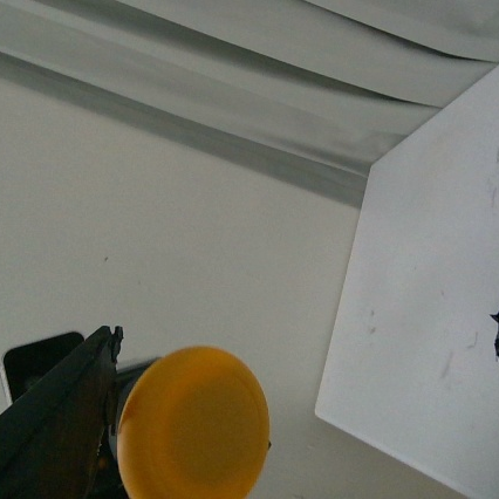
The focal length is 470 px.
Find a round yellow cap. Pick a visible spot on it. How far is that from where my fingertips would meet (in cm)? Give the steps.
Where the fingertips would meet: pixel (286, 328), depth: about 10.0 cm
Round yellow cap: pixel (193, 435), depth: about 9.5 cm
Ahead = object depth - fingertip depth = 9.5 - 10.0 = -0.5 cm
Right of the fingertips: about -1.9 cm
Down from the fingertips: about 2.1 cm
Total distance = sqrt(ahead^2 + right^2 + down^2) = sqrt((-0.5)^2 + (-1.9)^2 + 2.1^2) = 2.9 cm
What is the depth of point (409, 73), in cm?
61.4
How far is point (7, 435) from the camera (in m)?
0.07
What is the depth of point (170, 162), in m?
0.87
